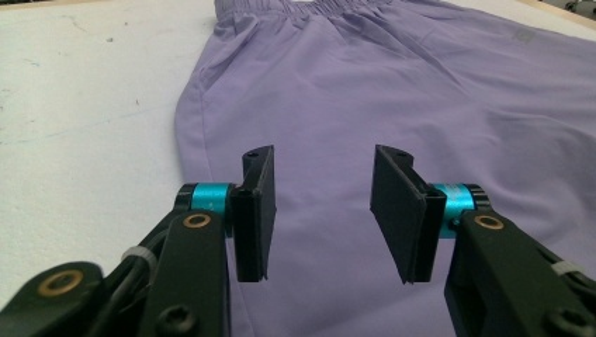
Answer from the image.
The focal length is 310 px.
Comparing the point at (151, 207) with the point at (544, 28), the nearer to the camera is the point at (151, 207).
Depth-wise, the point at (536, 186) exceeds the point at (429, 207) by 110 mm.
Measured from the camera, the point at (55, 47) is 248 mm away.
